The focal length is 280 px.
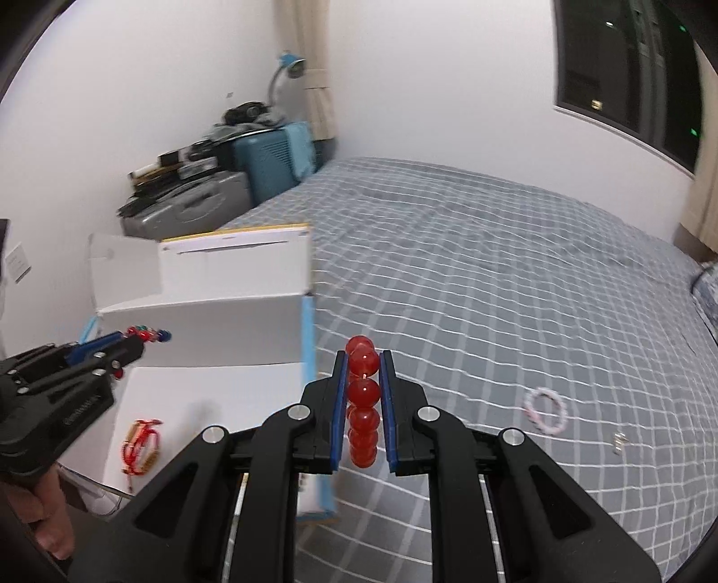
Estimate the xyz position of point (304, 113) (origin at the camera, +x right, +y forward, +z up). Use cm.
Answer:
(-28.7, 105.2, 81.9)

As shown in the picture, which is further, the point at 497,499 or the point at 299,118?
the point at 299,118

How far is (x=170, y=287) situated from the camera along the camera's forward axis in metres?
0.483

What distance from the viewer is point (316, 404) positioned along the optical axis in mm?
82

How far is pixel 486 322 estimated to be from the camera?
446mm

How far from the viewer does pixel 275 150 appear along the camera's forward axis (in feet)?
3.036

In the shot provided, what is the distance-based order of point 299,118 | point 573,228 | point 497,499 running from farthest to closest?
point 299,118 > point 573,228 > point 497,499

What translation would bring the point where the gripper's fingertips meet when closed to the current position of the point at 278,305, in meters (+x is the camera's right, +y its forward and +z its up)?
(-0.104, 0.183, 0.021)

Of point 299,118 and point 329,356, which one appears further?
point 299,118

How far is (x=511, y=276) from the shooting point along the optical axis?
1.899ft

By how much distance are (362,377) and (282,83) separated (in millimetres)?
1436

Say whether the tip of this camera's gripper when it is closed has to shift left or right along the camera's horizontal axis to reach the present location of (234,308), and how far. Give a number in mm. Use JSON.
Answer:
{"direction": "left", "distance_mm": 160}

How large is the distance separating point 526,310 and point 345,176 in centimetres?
83.4

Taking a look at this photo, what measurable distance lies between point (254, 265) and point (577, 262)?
2.785 ft

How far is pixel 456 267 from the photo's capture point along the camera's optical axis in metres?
0.603

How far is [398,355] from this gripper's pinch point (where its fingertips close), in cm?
26.6

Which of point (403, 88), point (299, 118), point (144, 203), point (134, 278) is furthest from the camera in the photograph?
point (299, 118)

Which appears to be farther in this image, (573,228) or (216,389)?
(573,228)

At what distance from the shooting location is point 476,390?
0.336 m

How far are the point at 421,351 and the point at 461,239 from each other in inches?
16.82

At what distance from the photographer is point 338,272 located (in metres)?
0.561

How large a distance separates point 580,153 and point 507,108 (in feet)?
1.142

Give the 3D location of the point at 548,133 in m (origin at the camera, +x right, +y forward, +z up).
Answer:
(0.715, 0.780, 0.623)

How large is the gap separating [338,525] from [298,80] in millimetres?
1470

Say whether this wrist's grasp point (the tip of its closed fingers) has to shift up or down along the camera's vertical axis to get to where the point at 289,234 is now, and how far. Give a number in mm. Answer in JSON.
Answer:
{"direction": "up", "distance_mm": 150}

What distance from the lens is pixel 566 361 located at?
0.362m

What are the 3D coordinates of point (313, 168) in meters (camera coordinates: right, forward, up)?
(-0.240, 1.146, 0.559)
